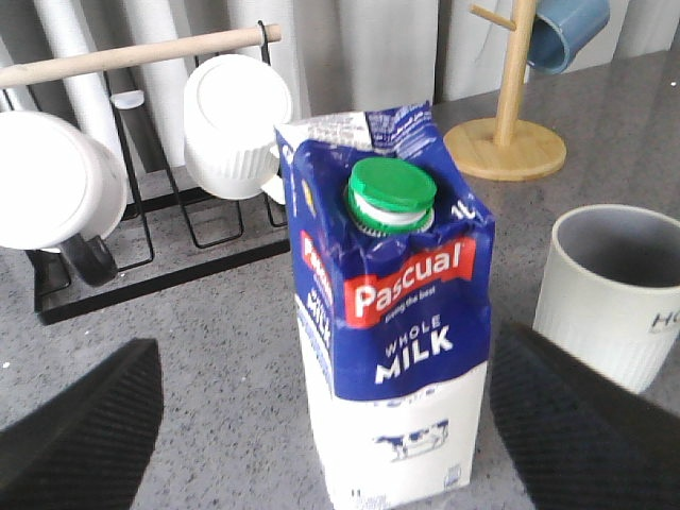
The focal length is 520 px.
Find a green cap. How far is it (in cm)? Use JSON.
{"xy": [390, 193], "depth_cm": 17.3}
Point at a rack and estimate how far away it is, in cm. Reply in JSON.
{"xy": [177, 236], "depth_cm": 48.9}
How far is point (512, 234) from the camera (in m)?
0.47
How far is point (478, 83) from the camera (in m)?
0.71
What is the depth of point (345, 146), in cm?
19.8
